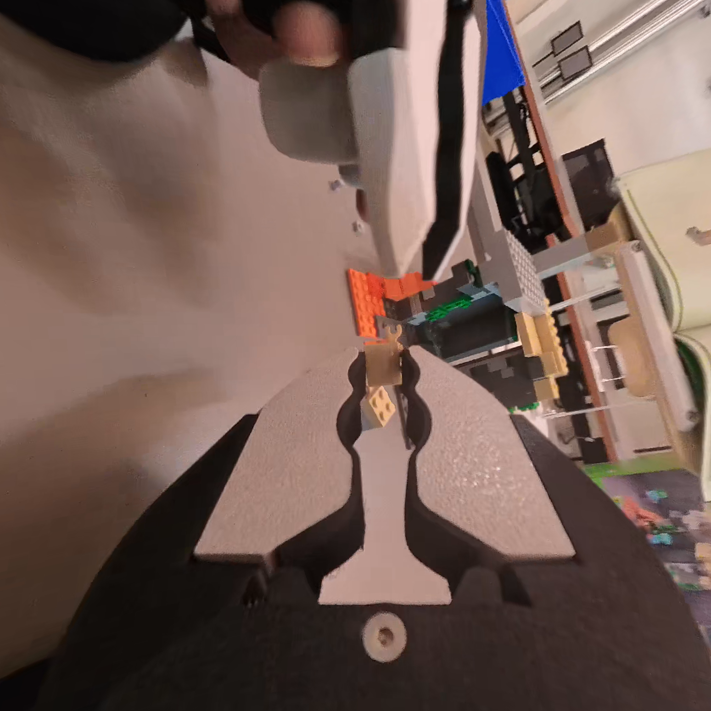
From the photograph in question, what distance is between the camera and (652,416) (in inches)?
85.43

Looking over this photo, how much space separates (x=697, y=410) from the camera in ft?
1.129

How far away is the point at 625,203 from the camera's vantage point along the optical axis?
0.403 metres

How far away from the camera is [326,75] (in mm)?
112

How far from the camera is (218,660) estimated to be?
46 mm

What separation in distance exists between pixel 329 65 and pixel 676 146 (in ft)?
17.704

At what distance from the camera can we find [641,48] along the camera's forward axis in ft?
13.139

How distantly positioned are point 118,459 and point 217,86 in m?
0.203

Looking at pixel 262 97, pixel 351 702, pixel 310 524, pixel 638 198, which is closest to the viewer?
pixel 351 702

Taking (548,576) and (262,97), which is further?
(262,97)

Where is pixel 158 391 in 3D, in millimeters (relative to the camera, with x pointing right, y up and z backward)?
(-73, -15, -146)

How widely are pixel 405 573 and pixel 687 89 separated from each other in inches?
223.80

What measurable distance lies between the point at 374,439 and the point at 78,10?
0.754ft

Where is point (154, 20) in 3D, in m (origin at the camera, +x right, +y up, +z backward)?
(-0.088, 0.148, -0.185)

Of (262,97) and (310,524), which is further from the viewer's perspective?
(262,97)

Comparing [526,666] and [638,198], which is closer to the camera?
[526,666]

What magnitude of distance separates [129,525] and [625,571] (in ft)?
0.455

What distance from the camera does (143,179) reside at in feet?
0.558

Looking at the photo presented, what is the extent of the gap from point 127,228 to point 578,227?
2.035 meters

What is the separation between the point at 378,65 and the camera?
95 mm

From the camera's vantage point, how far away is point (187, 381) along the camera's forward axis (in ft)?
0.510

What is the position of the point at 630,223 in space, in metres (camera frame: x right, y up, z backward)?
(0.324, 0.150, -0.414)

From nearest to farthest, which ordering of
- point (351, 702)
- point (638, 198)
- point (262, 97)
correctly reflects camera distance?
point (351, 702) → point (262, 97) → point (638, 198)
